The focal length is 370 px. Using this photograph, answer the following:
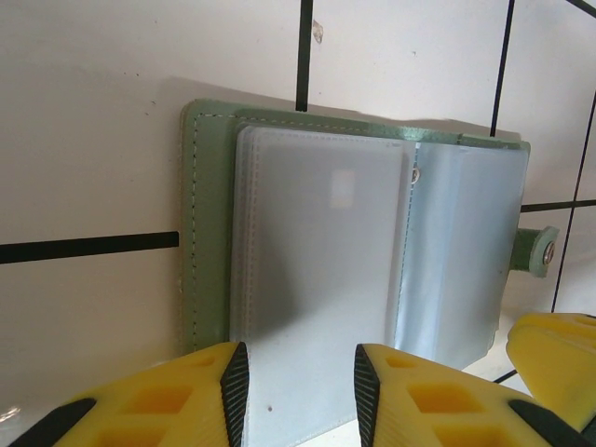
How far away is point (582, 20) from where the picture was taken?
18.1 centimetres

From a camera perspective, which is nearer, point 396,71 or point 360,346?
point 360,346

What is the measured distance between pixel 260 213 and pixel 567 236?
0.218 m

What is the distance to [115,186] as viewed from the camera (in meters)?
0.082

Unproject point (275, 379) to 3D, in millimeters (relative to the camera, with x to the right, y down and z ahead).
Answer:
(-6, 44, 104)

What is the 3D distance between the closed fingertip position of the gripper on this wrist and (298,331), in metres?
0.012

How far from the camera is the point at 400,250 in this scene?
12.3 centimetres

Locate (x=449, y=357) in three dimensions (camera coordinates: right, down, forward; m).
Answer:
(0.063, 0.054, 0.151)

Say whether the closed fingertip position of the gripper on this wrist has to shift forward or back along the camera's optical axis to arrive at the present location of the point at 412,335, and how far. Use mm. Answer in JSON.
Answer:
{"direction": "forward", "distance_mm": 44}

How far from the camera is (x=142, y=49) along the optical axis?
79 mm

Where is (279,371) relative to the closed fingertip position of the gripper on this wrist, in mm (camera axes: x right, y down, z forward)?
(-6, 7, 10)

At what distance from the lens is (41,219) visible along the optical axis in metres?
0.075

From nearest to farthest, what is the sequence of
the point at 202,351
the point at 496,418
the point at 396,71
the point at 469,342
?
1. the point at 496,418
2. the point at 202,351
3. the point at 396,71
4. the point at 469,342

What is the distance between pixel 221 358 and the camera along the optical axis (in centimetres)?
8.0

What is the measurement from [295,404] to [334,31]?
0.110 meters

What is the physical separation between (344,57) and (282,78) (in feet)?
0.074

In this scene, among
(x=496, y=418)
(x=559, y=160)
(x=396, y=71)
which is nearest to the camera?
(x=496, y=418)

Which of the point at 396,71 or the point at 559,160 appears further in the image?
the point at 559,160

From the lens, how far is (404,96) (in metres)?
0.125

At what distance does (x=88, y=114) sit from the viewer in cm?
7.6

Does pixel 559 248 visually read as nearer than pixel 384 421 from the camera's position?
No

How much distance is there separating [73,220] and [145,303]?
0.026 metres

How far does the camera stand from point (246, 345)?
0.098 meters

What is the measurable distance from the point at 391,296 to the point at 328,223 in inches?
1.60

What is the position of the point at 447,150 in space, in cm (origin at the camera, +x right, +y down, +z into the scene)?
(5.2, -2.6, 12.6)

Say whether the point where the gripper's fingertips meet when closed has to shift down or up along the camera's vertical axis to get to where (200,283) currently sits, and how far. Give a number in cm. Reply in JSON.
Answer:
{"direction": "up", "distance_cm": 1.9}

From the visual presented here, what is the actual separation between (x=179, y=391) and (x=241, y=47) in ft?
0.261
